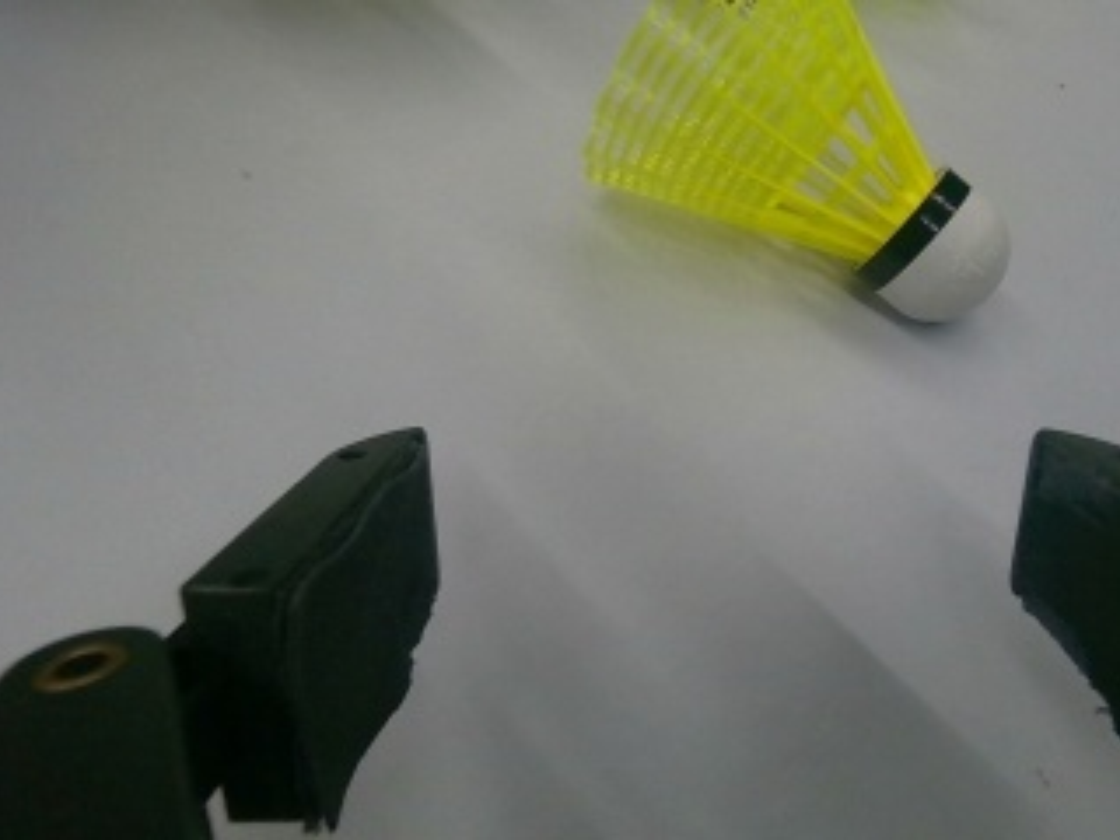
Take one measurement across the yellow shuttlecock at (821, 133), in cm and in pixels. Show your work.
Physical span ≈ 7.3 cm
Edges: (625, 49), (992, 207)
Span in the image = √((992 - 625)² + (207 - 49)²) = 400 px
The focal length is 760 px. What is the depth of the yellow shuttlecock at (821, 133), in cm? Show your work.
Distance = focal length · physical span / span in the image = 760 · 7.3 / 400 = 13.9 cm
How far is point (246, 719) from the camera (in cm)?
6.1
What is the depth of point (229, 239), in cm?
15.1
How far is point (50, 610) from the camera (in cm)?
10.8
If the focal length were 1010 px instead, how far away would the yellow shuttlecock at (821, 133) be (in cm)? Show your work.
Distance = focal length · physical span / span in the image = 1010 · 7.3 / 400 = 18.4 cm
